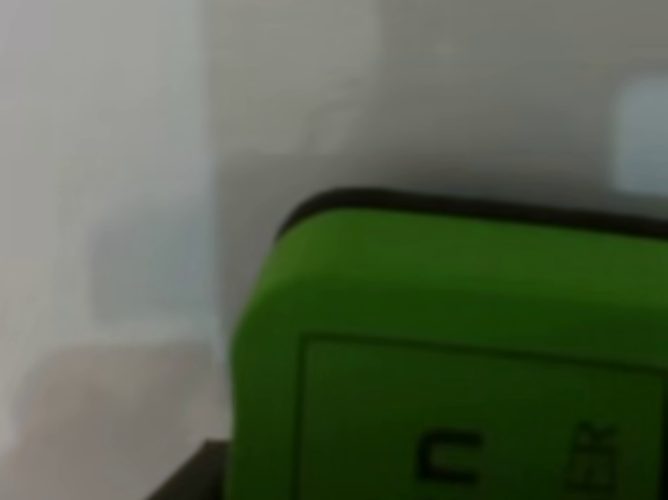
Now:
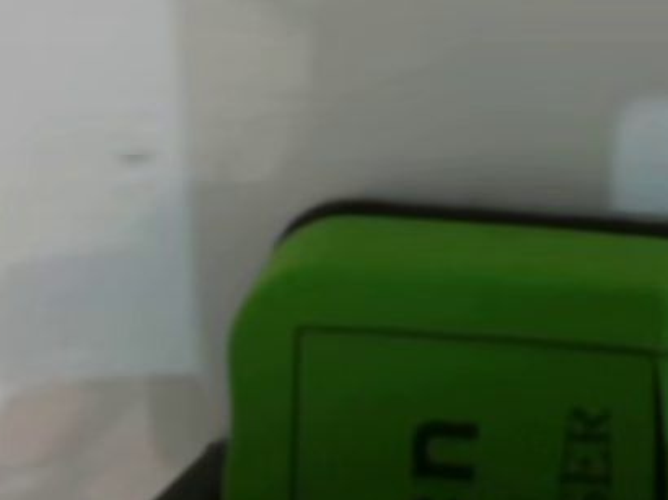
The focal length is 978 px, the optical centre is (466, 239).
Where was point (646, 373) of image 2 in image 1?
moved
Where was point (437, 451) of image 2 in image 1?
moved
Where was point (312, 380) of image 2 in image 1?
moved
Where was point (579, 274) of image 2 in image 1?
moved
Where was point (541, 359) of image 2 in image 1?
moved
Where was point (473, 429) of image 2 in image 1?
moved
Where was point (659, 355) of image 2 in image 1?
moved
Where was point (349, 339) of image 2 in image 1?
moved
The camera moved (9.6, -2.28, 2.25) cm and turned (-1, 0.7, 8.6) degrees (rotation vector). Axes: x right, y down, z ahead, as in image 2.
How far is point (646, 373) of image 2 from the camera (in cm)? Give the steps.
Match in image 1: it moved, so can't triangulate
Depth by eye: about 9.2 cm
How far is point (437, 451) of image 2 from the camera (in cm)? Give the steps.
Match in image 1: it moved, so can't triangulate
Depth by eye: about 9.5 cm
